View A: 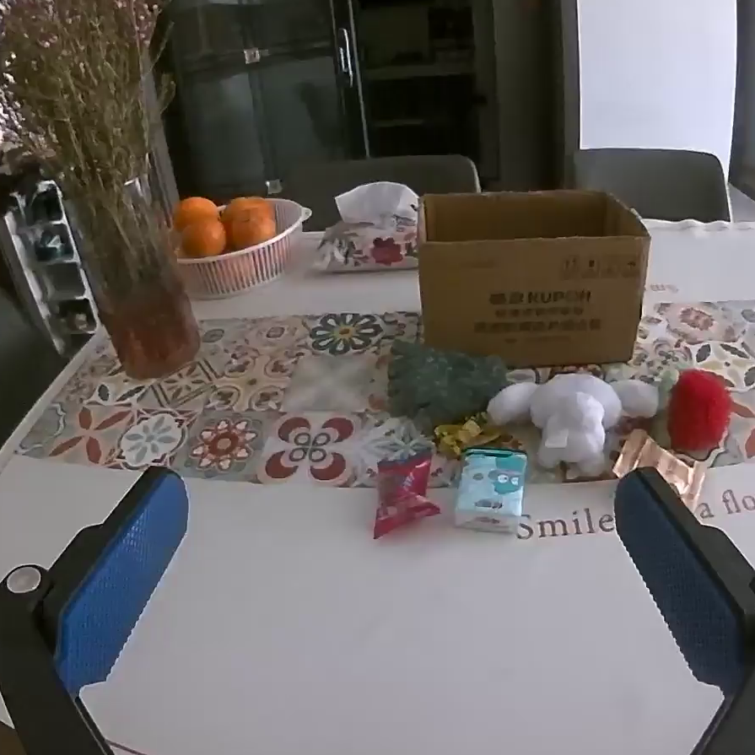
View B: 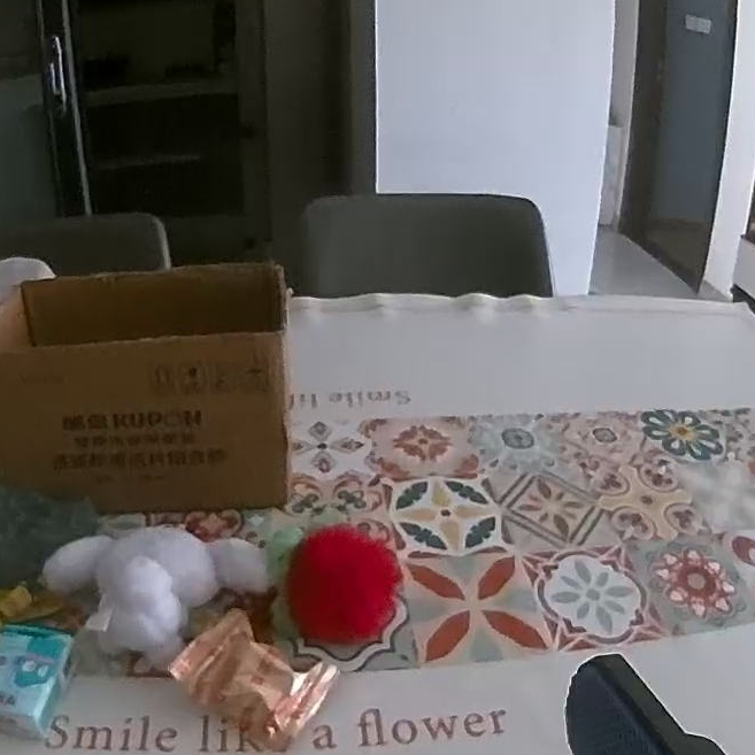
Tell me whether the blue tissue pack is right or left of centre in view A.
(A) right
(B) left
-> (A)
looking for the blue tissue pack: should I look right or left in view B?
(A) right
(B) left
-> (B)
